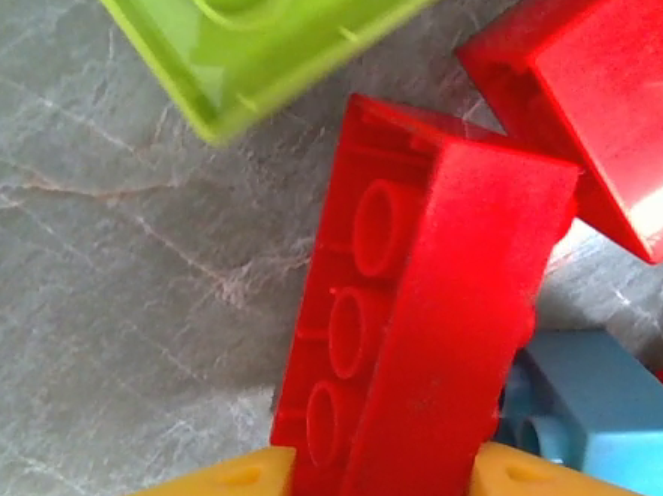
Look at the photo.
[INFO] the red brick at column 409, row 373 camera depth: 3 in
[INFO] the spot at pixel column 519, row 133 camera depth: 3 in
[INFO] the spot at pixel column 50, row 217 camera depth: 4 in
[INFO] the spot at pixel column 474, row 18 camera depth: 4 in
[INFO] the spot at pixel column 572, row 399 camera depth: 3 in
